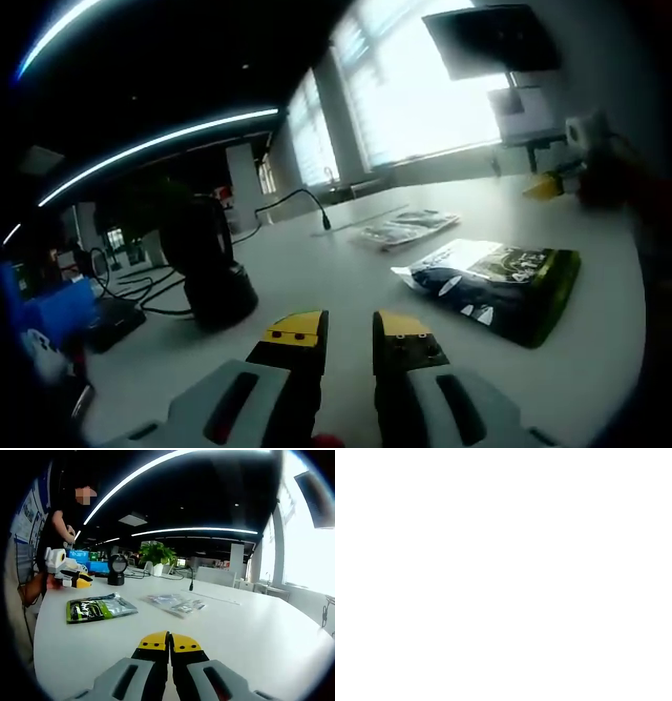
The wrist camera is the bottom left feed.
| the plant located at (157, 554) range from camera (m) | 0.93 |
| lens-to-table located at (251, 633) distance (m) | 0.17 |
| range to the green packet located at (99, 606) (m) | 0.19 |
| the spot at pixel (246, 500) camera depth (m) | 1.74 |
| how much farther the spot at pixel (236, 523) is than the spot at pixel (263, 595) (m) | 2.25 |
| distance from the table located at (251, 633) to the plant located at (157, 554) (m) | 0.88 |
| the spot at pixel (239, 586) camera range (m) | 2.63 |
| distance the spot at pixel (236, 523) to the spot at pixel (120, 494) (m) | 3.73 |
